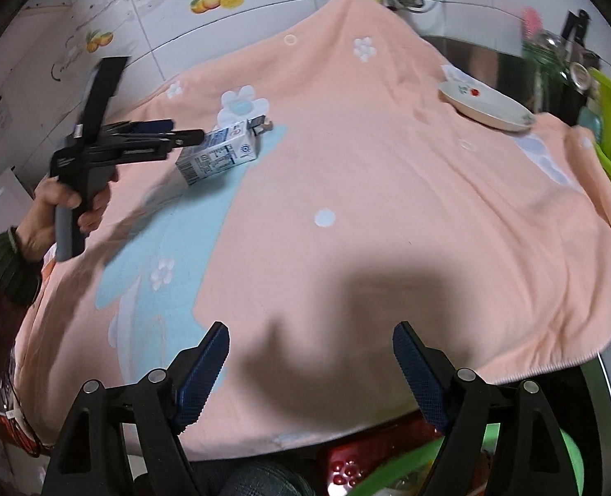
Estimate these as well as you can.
Pixel (403, 144) — depth?
1. 0.267 meters 2. 0.760 meters 3. 0.378 meters 4. 0.536 meters
-> 1. 0.267 meters
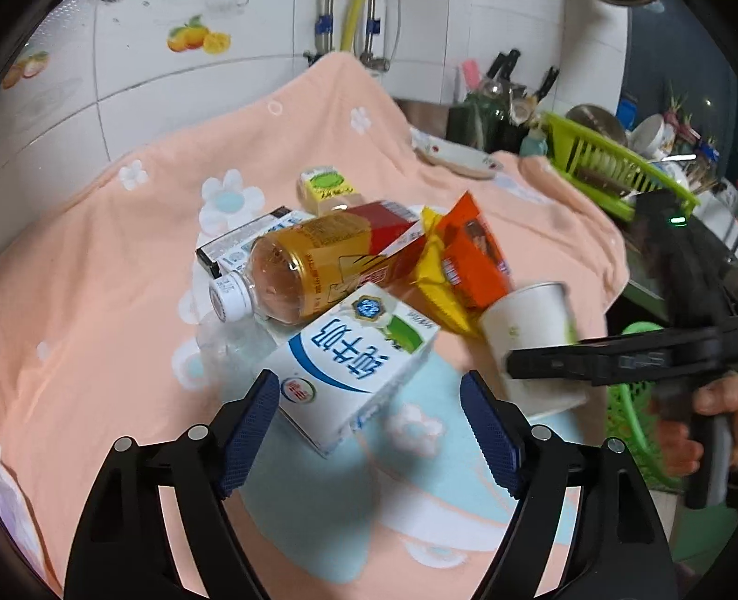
Pixel (585, 193) — depth?
1. 0.435 meters 2. 0.937 meters 3. 0.202 meters
-> 1. 0.435 meters
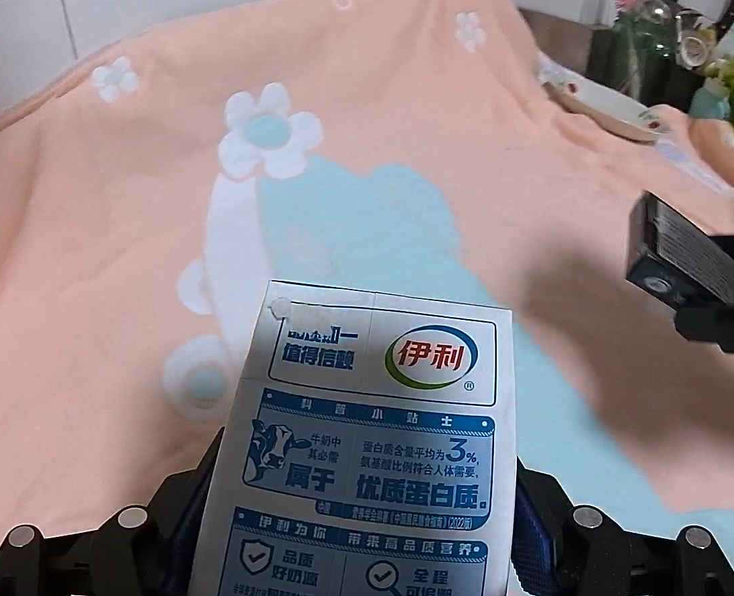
Pixel (66, 147) — depth?
1. 0.106 meters 2. 0.212 meters
-> 2. 0.212 meters
